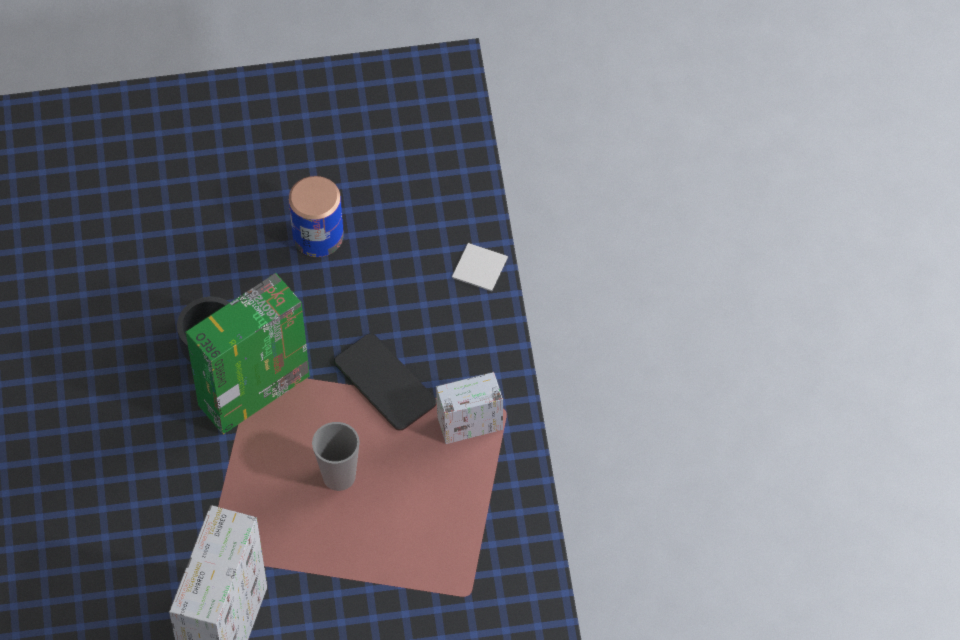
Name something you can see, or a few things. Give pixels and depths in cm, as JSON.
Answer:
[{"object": "phone", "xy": [385, 382], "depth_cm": 467.2}, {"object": "box", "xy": [221, 580], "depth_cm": 429.0}]

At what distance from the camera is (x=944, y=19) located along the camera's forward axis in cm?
576.1

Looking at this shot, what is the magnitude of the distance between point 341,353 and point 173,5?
129.9cm

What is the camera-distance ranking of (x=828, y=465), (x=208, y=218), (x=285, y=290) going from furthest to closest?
(x=828, y=465) → (x=208, y=218) → (x=285, y=290)

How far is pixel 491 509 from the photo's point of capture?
15.011ft

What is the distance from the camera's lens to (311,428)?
4.64m

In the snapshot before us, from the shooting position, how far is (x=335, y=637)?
14.690 ft

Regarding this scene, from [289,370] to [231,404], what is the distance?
0.10m

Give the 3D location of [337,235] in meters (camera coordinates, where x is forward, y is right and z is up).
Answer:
(4.765, -0.207, 0.123)

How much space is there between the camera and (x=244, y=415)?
4641 millimetres

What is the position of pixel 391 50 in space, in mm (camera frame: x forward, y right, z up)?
(4979, -134, 408)

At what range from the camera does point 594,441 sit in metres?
5.34

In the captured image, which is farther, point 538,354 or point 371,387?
point 538,354

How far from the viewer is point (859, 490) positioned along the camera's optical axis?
528.6 centimetres

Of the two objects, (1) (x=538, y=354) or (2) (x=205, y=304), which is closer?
(2) (x=205, y=304)

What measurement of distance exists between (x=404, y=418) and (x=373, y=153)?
45.9 centimetres

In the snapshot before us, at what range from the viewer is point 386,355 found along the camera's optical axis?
4.70m

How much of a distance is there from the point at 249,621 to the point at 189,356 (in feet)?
1.43
